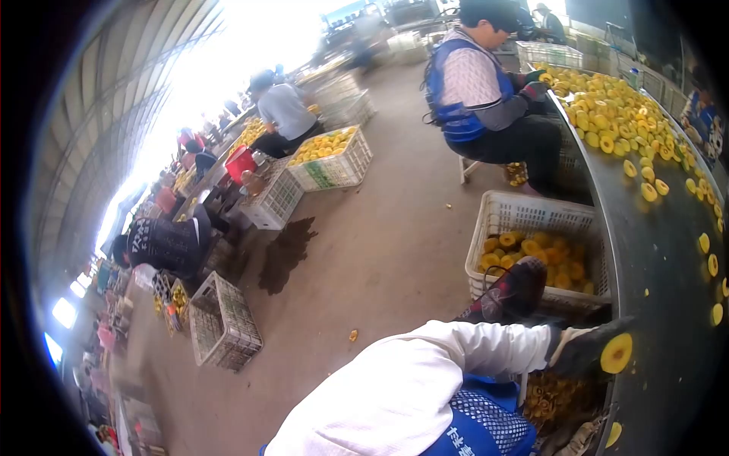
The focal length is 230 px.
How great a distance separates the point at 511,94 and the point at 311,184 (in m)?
1.397

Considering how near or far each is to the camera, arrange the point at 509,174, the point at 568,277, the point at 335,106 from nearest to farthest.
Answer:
1. the point at 568,277
2. the point at 509,174
3. the point at 335,106

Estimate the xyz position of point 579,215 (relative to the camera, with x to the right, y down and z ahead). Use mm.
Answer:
(728, -76, 653)

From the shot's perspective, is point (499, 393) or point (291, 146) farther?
point (291, 146)

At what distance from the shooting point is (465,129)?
0.876m

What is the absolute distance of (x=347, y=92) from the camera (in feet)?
6.352

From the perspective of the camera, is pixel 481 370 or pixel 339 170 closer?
pixel 481 370

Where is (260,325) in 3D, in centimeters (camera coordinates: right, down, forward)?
(-70.8, 50.4, 109.9)

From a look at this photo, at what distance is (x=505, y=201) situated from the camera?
79.8 cm

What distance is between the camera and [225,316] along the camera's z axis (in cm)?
91.1

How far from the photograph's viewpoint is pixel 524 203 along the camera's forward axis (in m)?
0.757

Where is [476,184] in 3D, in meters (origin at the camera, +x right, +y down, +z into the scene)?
(0.497, -0.281, 1.205)

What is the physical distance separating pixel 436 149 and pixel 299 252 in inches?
46.23

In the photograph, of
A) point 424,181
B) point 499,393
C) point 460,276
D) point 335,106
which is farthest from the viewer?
point 335,106

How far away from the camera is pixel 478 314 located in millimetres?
461

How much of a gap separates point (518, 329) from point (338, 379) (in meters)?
0.262

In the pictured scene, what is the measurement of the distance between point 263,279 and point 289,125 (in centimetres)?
130.6

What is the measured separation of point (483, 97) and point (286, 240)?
1.365 m

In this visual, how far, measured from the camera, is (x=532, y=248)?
75.2cm

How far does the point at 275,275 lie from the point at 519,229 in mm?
1320

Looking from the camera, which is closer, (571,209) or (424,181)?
(571,209)

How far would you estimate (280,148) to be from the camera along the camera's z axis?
6.112 ft

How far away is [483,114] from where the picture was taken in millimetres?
716
